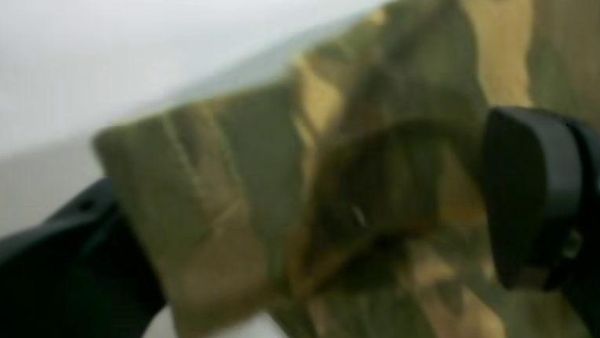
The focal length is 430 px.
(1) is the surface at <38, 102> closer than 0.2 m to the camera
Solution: Yep
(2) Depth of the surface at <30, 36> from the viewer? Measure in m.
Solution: 0.16 m or so.
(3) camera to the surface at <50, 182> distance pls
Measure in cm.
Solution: Its depth is about 17 cm.
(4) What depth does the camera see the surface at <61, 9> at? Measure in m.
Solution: Roughly 0.16 m from the viewpoint.
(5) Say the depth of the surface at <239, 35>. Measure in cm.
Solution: Around 15 cm.
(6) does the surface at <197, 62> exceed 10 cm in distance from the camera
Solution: Yep
